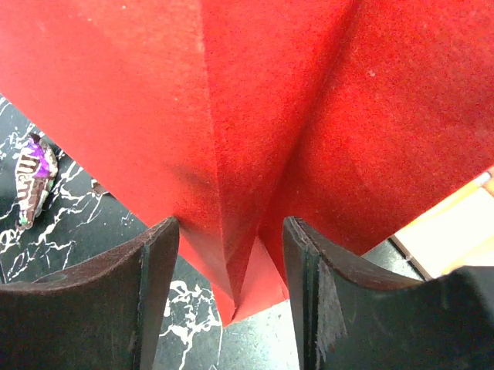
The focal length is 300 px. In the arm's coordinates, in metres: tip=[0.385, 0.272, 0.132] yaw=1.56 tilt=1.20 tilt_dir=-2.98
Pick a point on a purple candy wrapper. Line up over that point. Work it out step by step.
Purple candy wrapper: pixel (36, 167)
Spot straight below the gripper: (287, 243)
Offset right in the picture ≈ -0.306 m
Offset up in the picture ≈ 0.102 m
Picture right, in the arm's axes = (cos(yaw), sin(yaw)) = (cos(1.56), sin(1.56)) = (0.011, 1.000)
Picture up, in the arm's axes = (-sin(yaw), cos(yaw)) = (-1.000, 0.011)
Move = offset right × picture right + offset up × picture up = -0.306 × (0.011, 1.000) + 0.102 × (-1.000, 0.011) = (-0.105, -0.305) m
Goal = tip + move = (0.385, 0.272) + (-0.105, -0.305) = (0.280, -0.033) m
Length of the move = √((-0.105)² + (-0.305)²) = 0.323 m
Lined up before moving (within 0.02 m)? 0.323 ≥ 0.02, so no
